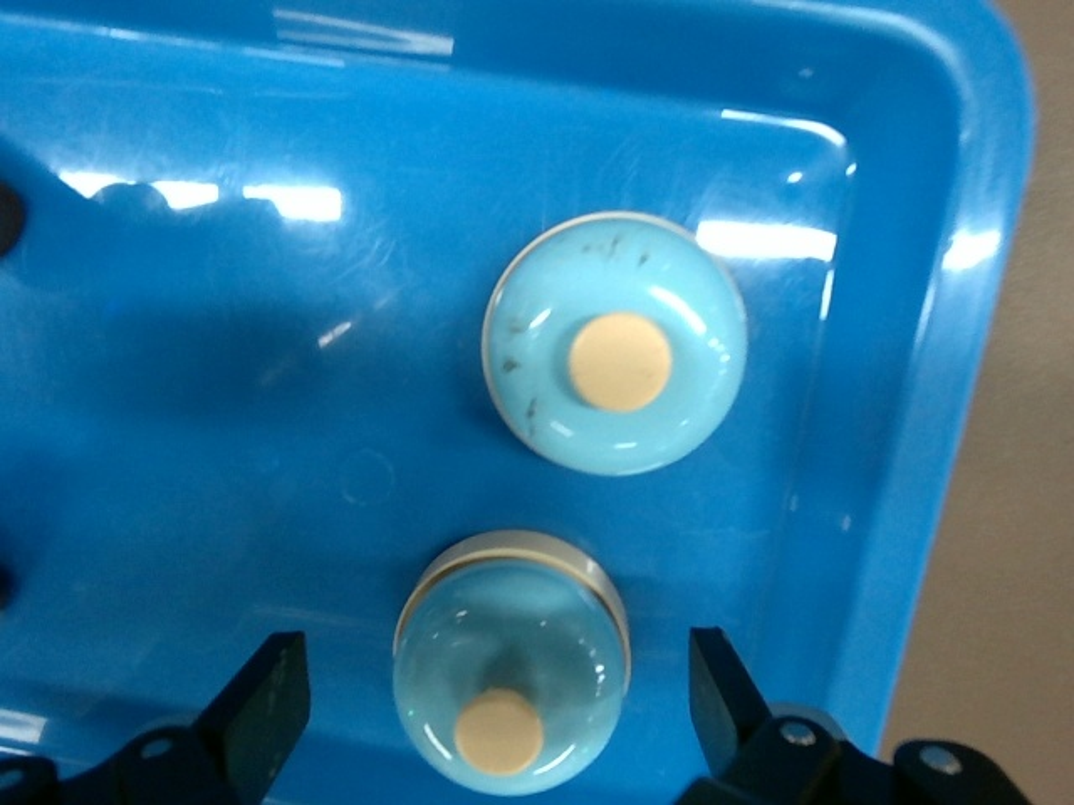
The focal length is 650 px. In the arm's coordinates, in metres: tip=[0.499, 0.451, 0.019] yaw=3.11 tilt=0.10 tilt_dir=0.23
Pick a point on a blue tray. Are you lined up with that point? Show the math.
Blue tray: at (286, 197)
Where the gripper would land: (498, 641)
Error right in the picture: about -0.057 m
Error up in the picture: about 0.113 m
Picture right, in the arm's axes = (cos(yaw), sin(yaw)) = (cos(3.11), sin(3.11)) = (-1.000, 0.032)
Picture up, in the arm's axes = (-sin(yaw), cos(yaw)) = (-0.032, -1.000)
Move = error right * picture right + error up * picture up = -0.057 * (-1.000, 0.032) + 0.113 * (-0.032, -1.000) = (0.053, -0.115) m
New position = tip + move = (0.499, 0.451) + (0.053, -0.115) = (0.552, 0.336) m
Length of the move = sqrt(0.053^2 + (-0.115)^2) = 0.127 m
Lined up (within 0.02 m)? 0.127 >= 0.02, so no
